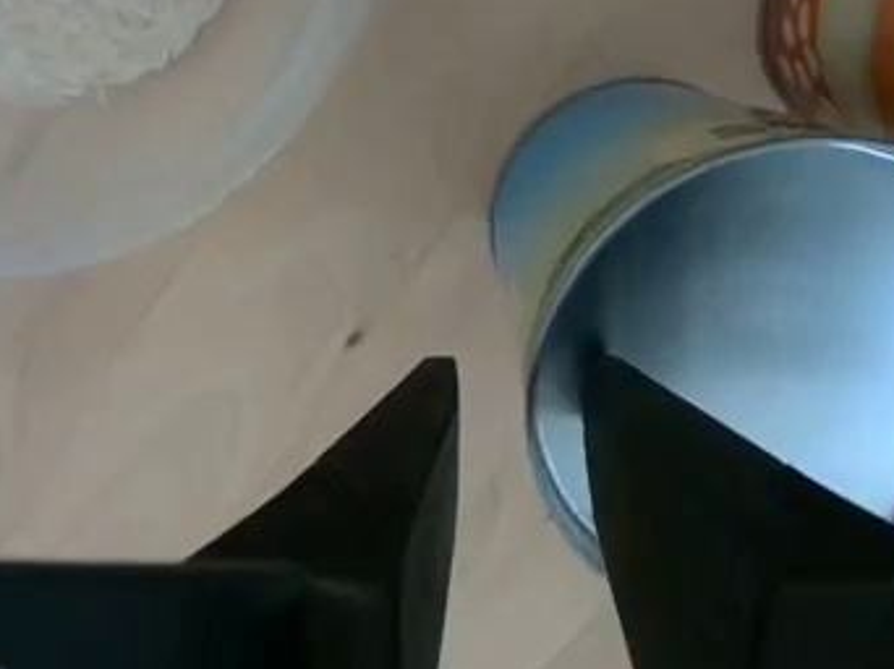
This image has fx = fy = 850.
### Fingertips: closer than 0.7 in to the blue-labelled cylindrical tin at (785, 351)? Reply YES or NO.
NO

